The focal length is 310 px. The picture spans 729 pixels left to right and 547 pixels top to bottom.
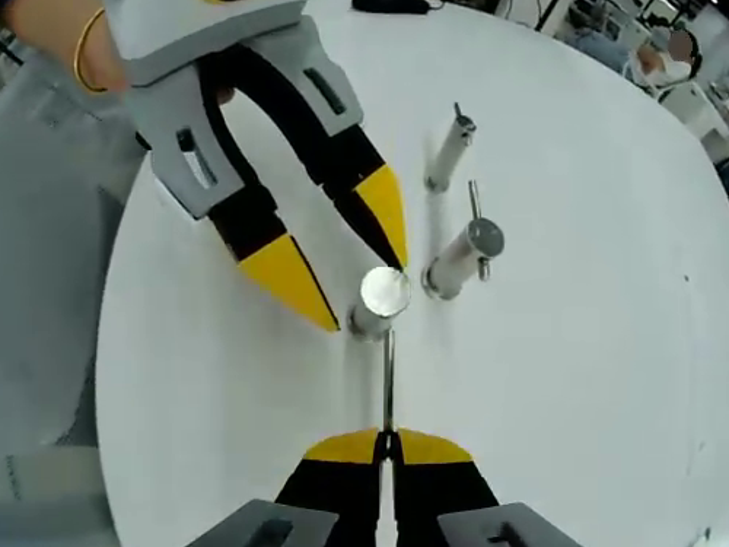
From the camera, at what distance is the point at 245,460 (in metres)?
0.14

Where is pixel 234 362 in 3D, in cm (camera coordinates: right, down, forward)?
(-7.7, 5.0, 16.2)

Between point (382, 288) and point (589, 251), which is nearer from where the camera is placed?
point (382, 288)

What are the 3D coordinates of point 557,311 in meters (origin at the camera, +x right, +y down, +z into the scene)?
(0.139, 0.025, 0.189)

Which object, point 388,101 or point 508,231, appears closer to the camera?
point 508,231

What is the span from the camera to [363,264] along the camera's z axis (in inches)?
7.41

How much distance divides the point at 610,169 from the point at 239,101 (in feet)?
1.28

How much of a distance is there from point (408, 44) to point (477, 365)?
1.131 feet

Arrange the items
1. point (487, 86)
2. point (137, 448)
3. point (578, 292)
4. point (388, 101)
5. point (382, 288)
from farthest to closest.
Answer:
point (487, 86), point (388, 101), point (578, 292), point (137, 448), point (382, 288)

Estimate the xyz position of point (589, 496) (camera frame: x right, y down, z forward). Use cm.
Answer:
(17.4, 17.1, 14.1)

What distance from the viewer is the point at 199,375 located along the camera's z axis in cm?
15.8

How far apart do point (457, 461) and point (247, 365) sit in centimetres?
13.0

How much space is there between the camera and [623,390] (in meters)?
0.17

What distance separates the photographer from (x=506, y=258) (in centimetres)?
19.9

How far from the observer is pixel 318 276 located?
18.4 cm

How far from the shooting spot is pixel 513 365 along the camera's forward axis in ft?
0.57

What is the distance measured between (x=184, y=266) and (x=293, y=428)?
0.12m

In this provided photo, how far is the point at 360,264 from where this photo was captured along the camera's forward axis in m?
0.19

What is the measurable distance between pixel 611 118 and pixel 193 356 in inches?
22.03

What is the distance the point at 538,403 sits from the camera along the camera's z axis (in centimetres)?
16.6

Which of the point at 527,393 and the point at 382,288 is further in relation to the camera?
the point at 527,393

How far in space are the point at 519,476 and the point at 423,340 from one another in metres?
0.12

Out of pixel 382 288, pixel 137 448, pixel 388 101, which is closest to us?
pixel 382 288
